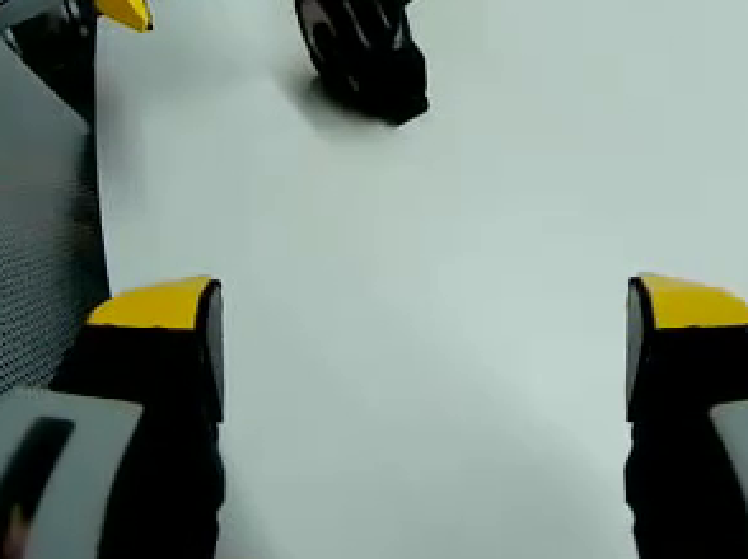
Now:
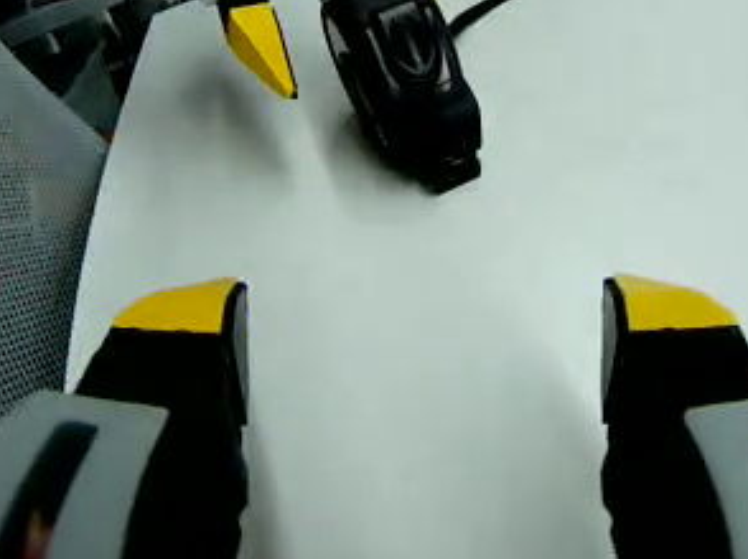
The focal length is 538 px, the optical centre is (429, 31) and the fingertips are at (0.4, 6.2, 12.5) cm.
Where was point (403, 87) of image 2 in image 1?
[374, 45]
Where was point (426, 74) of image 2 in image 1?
[390, 36]
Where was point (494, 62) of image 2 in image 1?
[423, 39]
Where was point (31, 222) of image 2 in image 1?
[39, 193]
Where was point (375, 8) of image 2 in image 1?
out of view
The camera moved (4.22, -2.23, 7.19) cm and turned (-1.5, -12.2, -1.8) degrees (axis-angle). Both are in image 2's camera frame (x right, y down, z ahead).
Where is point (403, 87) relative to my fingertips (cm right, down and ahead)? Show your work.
Same point in image 1: (374, 45)
Lens distortion: small
Without the rotation = (374, 45) rotated by (1.5, 12.2, 1.8) degrees = (489, 31)
Shift in x = 489 - 403 = 86 px
Pixels from centre = 489 - 429 = 60 px
Depth = (focal length * move right - pixels from centre * move ahead) / shift = (538 * 4.22 - 60 * 7.19) / 86 = (2270.36 - 431.4) / 86 = 1838.96 / 86 = 21.4 cm
Right of the camera = (x - centre x) * depth / focal length = (403 - 429) * 21.4 / 538 = -1.0 cm
Down from the camera = (y - centre y) * depth / focal length = (87 - 31) * 21.4 / 538 = 2.2 cm
Offset = (right, down, depth) - fingertips = (-1.0, 2.2, 21.4) - (0.4, 6.2, 12.5) = (-1.4, -4.0, 8.9) cm
Is that point where the fingertips would close? no
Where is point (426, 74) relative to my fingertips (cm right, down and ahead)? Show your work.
Same point in image 1: (390, 36)
Lens distortion: small
Without the rotation = (390, 36) rotated by (1.5, 12.2, 1.8) degrees = (505, 22)
Shift in x = 505 - 426 = 79 px
Pixels from centre = 505 - 429 = 76 px
Depth = (focal length * move right - pixels from centre * move ahead) / shift = (538 * 4.22 - 76 * 7.19) / 79 = (2270.36 - 546.44) / 79 = 1723.92 / 79 = 21.8 cm
Right of the camera = (x - centre x) * depth / focal length = (426 - 429) * 21.8 / 538 = -0.1 cm
Down from the camera = (y - centre y) * depth / focal length = (74 - 31) * 21.8 / 538 = 1.7 cm
Offset = (right, down, depth) - fingertips = (-0.1, 1.7, 21.8) - (0.4, 6.2, 12.5) = (-0.5, -4.5, 9.3) cm
Is that point where the fingertips would close? no
